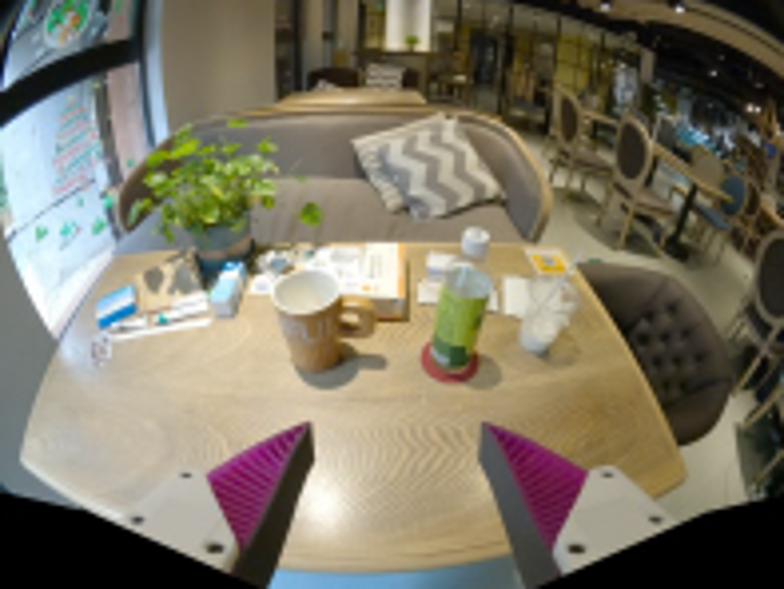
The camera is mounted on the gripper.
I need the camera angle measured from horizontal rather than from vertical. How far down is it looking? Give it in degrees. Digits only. 41
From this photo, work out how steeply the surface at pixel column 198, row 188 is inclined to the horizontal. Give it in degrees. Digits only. 44
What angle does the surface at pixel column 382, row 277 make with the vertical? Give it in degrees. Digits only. 90
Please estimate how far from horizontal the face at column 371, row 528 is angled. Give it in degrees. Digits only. 0
